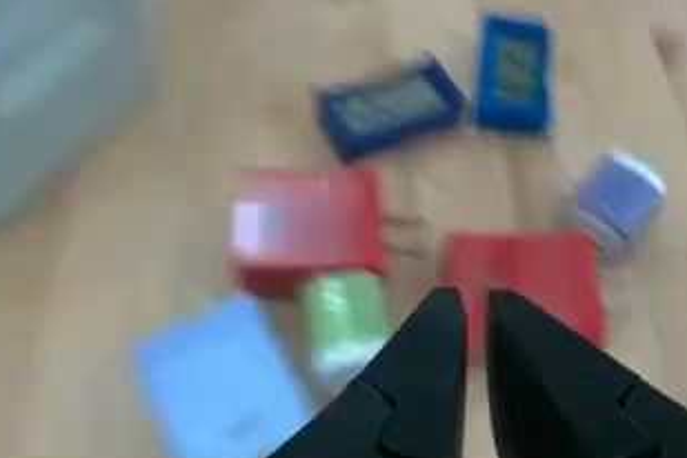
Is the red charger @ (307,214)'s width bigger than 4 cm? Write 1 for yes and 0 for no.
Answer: 1
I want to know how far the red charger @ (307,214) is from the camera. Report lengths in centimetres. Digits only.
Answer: 27.8
